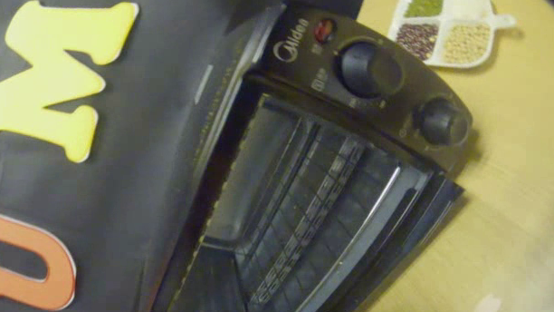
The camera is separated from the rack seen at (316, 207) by 12.4 in.
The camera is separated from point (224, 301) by 11.0 in.
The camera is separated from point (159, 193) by 19.5 in.
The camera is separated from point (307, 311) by 9.4 in.
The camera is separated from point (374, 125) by 6.6 in.
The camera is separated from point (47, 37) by 15.6 in.
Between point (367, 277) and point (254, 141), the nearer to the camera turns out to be point (367, 277).
